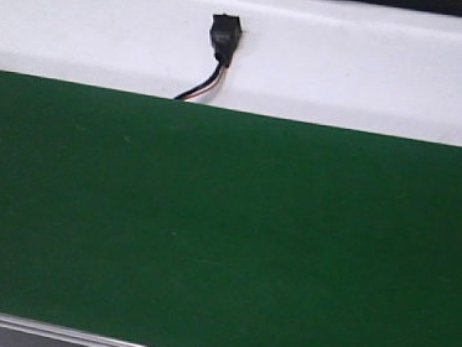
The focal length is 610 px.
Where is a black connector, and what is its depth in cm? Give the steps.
Position in the image: (226, 29)
Opposite edges: (218, 60), (229, 16)
Size in the image = √((229 − 218)² + (60 − 16)²) = 45 px
Real size ≈ 3.6 cm
Distance from the camera = focal length × real size ÷ size in the image = 610 × 3.6 ÷ 45 = 48.8 cm
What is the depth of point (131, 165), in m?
0.34
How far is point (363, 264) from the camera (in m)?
0.31
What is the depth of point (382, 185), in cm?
32.7
